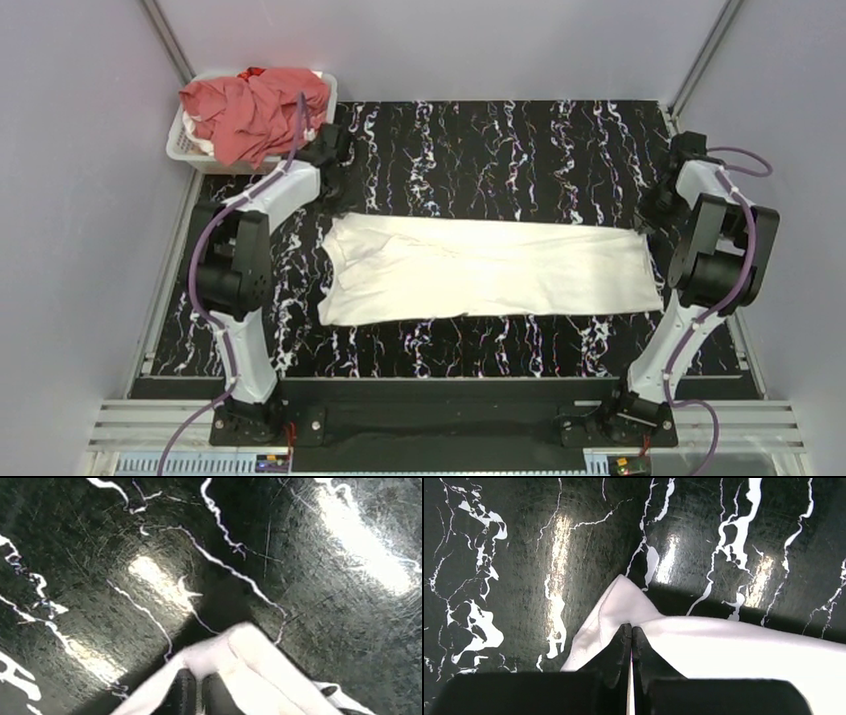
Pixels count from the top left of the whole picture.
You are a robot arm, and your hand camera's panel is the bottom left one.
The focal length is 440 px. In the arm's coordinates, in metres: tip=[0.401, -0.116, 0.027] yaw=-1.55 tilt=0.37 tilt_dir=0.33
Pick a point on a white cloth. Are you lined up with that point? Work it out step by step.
White cloth: pixel (289, 698)
Where the gripper would land: (203, 658)
Gap right in the picture ≈ 0.032 m
Gap up in the picture ≈ -0.017 m
Picture right, in the arm's axes = (cos(yaw), sin(yaw)) = (cos(-1.55), sin(-1.55)) = (0.021, -1.000)
Picture up, in the arm's axes = (-sin(yaw), cos(yaw)) = (1.000, 0.021)
Move = gap right * picture right + gap up * picture up = 0.032 * (0.021, -1.000) + (-0.017) * (1.000, 0.021) = (-0.016, -0.032) m
Goal = tip + move = (0.401, -0.116) + (-0.016, -0.032) = (0.385, -0.148) m
Distance to move = sqrt((-0.016)^2 + (-0.032)^2) = 0.036 m
Lined up (within 0.02 m)? 0.036 >= 0.02, so no
